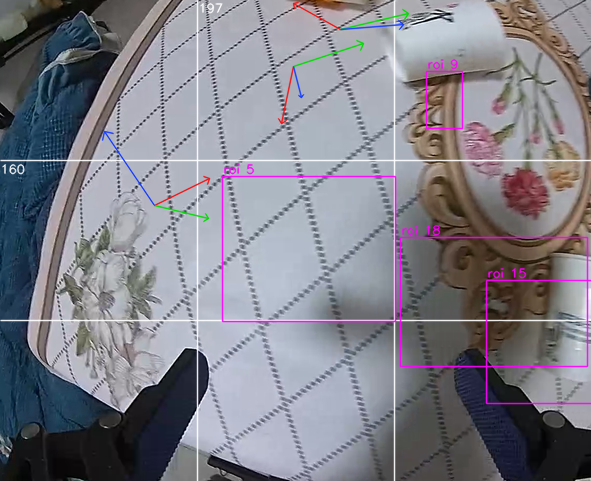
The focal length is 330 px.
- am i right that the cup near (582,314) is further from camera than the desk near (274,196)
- No
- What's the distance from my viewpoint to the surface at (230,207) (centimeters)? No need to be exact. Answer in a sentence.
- In camera coordinates, the surface at (230,207) has a depth of 25 cm.
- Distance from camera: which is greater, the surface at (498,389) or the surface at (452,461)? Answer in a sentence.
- Given the surface at (498,389) and the surface at (452,461), the farther one from the lens is the surface at (452,461).
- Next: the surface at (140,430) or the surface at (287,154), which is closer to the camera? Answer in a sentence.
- The nearer to the camera, of the surface at (140,430) and the surface at (287,154), is the surface at (140,430).
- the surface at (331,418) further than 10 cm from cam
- Yes
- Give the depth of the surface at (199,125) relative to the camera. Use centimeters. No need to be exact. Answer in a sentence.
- From where the picture was taken, the surface at (199,125) is about 27 cm away.
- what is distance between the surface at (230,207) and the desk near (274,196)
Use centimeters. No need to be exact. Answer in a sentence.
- As the crow flies, the surface at (230,207) to the desk near (274,196) is 4 cm.
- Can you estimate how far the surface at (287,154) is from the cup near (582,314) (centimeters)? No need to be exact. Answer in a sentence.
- The vector from the cup near (582,314) to the surface at (287,154) has a length of 25 cm.
